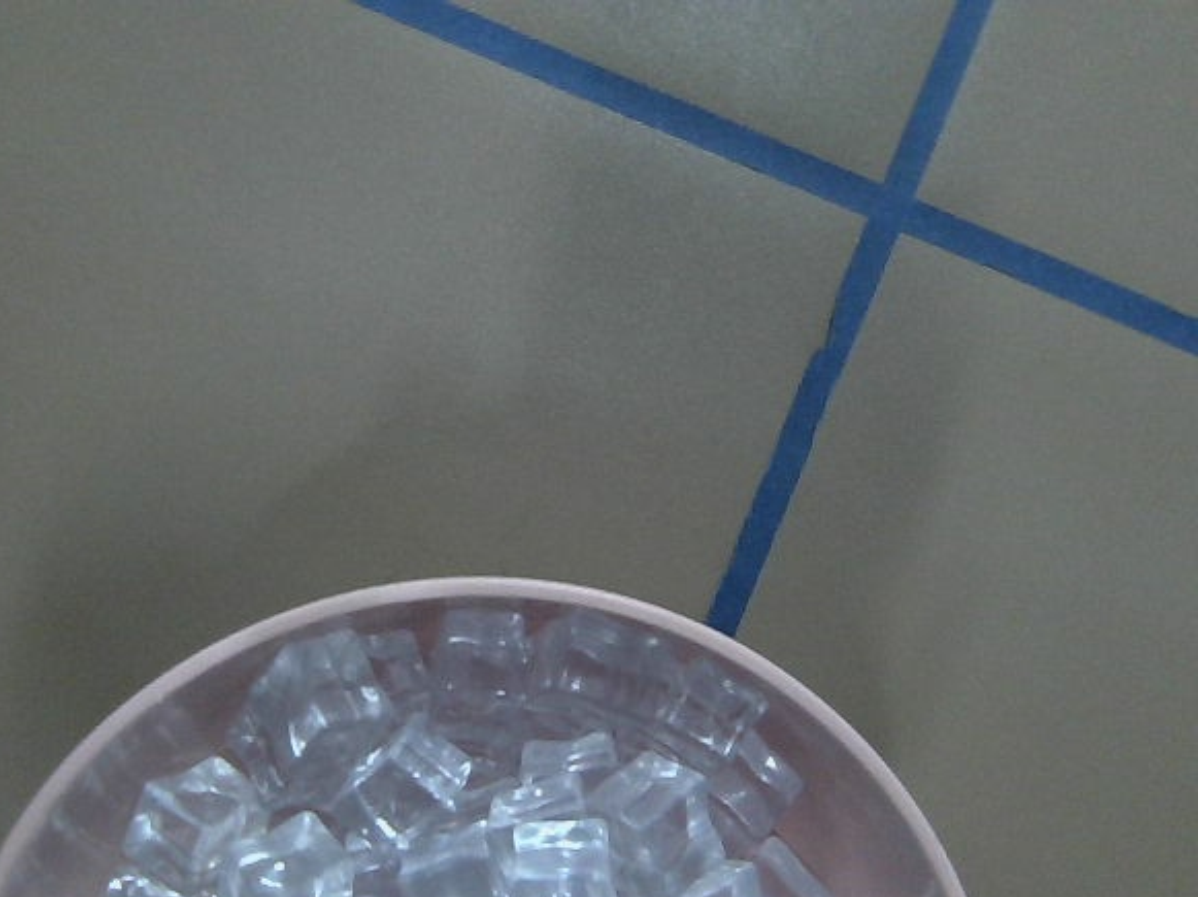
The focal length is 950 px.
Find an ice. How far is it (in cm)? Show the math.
Position in the image: (192, 813)
Edges: (152, 782), (220, 854)
Apparent size = √((220 - 152)² + (854 - 782)²) = 99 px
Actual size ≈ 2.3 cm
Distance from the camera = focal length × actual size / apparent size = 950 × 2.3 / 99 = 22.1 cm
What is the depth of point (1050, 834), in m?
0.28
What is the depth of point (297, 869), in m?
0.22
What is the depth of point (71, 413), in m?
0.27
